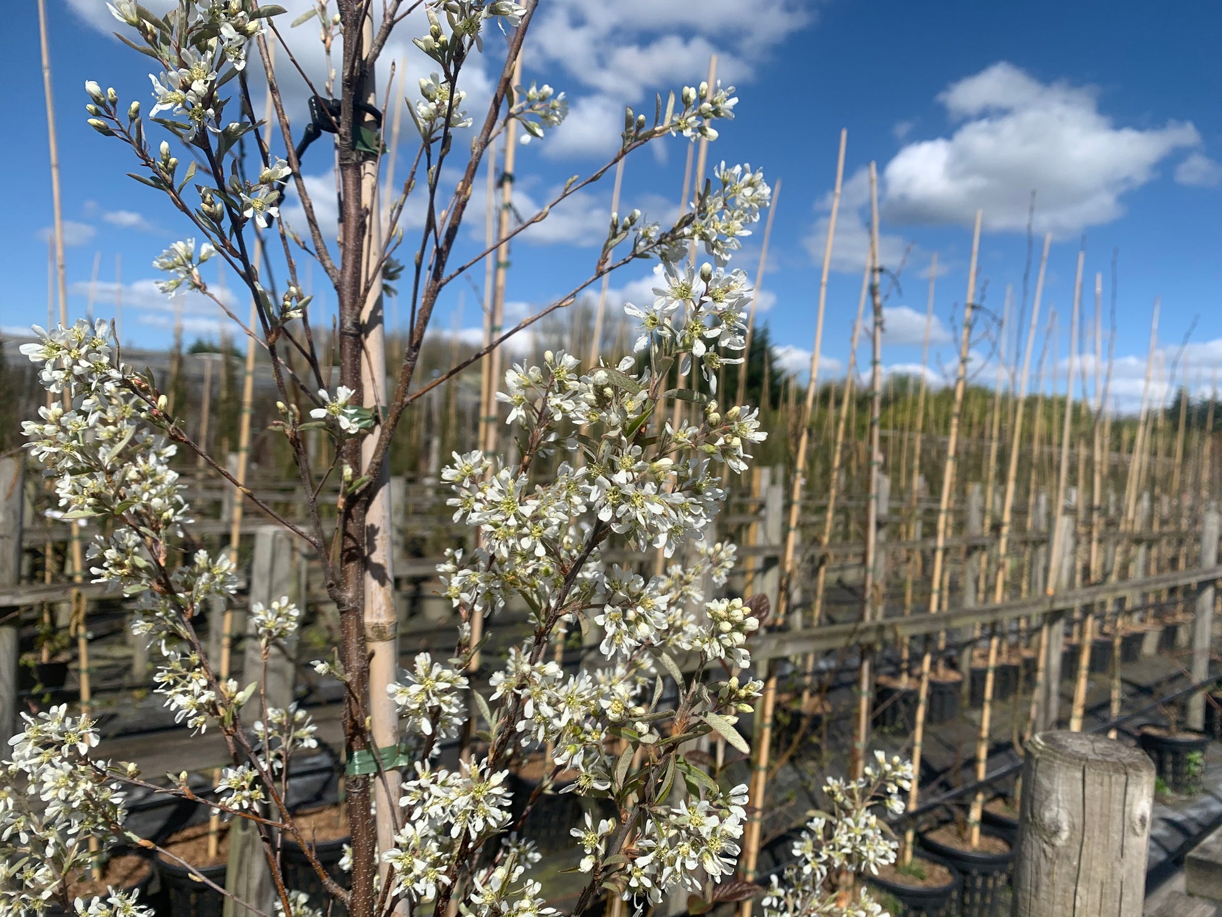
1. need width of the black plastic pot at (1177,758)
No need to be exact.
Probably around 32 cm.
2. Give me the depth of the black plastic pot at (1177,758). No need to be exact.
The depth is 353 cm.
